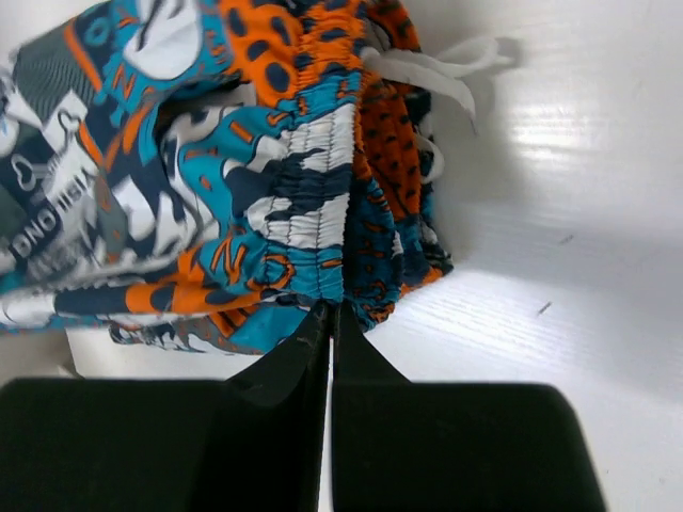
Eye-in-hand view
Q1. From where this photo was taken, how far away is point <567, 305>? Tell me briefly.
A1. Looks like 19.4 centimeters.

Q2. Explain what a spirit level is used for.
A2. A spirit level is used to check whether a surface is perfectly horizontal or vertical.

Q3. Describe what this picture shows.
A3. A black gripper is at the elastic waistband of a colourful patterned garment in teal, orange, navy and white, which lies crumpled on a white surface.

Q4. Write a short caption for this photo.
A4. A black gripper at the gathered waistband of a boldly patterned garment.

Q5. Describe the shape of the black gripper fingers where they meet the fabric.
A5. They taper to a narrow point at the fabric.

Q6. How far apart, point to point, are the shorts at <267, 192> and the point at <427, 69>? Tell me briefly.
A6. It comes to 9.2 centimeters.

